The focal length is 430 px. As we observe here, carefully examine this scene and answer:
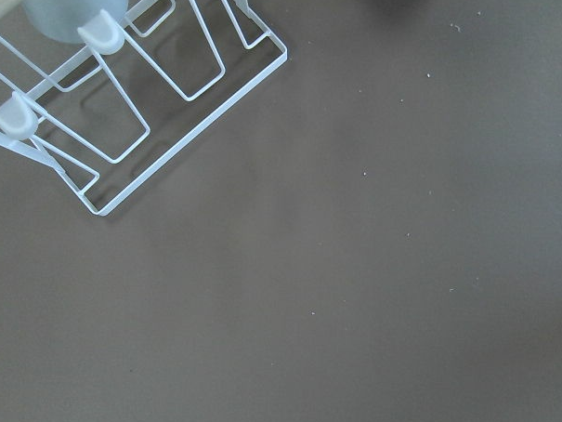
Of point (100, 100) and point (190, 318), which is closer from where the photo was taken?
point (190, 318)

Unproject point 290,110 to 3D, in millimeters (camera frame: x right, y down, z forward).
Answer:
(9, -93, 400)

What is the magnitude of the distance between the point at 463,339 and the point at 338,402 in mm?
120

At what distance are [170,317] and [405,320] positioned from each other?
0.671 ft

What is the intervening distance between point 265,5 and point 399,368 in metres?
0.354

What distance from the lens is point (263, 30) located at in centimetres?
40.9

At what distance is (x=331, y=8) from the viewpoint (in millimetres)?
412

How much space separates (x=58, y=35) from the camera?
0.319 meters

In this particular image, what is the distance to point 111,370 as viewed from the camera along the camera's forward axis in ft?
1.227

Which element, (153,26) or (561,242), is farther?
(153,26)

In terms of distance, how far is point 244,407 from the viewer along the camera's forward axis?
0.367 meters

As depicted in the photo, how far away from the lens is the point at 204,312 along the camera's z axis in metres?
0.378

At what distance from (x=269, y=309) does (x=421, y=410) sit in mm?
154

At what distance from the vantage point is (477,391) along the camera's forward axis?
364 millimetres

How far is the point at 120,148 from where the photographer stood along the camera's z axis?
1.309 ft

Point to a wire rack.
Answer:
(129,109)

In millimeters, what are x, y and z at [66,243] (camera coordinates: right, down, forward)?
(-192, 30, 389)
